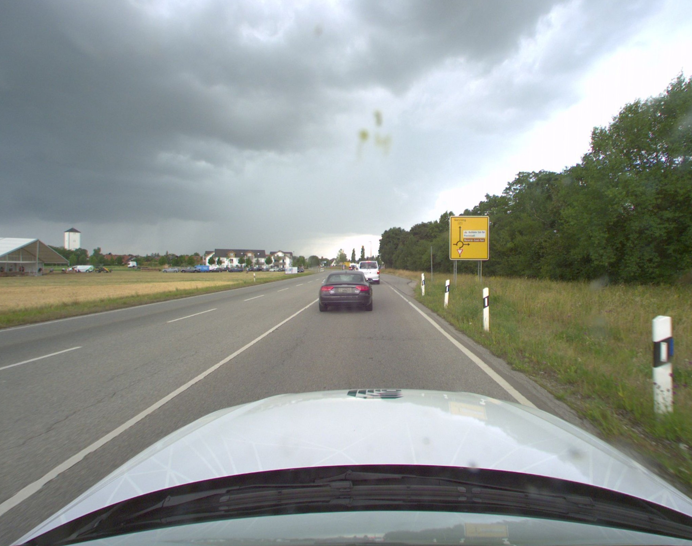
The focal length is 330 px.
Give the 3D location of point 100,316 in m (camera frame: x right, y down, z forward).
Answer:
(-8.28, 1.45, 11.96)

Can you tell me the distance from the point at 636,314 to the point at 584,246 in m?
9.61

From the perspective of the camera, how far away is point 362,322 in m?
8.99

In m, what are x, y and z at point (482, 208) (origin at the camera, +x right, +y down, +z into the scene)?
(23.52, -10.93, 54.85)

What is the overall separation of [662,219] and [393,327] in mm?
16900

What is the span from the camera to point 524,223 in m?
24.5

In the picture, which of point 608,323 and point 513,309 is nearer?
point 608,323

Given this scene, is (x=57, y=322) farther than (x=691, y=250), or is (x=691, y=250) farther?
(x=691, y=250)

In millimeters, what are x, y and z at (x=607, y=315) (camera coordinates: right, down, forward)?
(6732, 1085, 8018)

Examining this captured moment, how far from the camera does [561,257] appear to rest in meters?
21.1

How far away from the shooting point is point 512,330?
6.57m

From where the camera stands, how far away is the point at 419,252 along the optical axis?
57155 mm

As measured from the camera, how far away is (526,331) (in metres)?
7.42

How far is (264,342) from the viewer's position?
7.01 metres

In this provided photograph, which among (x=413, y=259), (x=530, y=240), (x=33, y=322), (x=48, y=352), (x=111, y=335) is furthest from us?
(x=413, y=259)

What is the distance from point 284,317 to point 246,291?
1302cm

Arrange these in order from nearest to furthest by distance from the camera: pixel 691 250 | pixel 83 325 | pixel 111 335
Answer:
pixel 111 335
pixel 83 325
pixel 691 250

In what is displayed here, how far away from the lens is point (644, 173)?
12959 mm

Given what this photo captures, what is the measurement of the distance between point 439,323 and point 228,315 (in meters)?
6.76

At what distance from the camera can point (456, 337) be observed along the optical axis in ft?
23.1

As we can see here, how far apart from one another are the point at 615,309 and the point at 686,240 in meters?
11.5

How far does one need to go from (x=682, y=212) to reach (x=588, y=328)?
12.7 meters
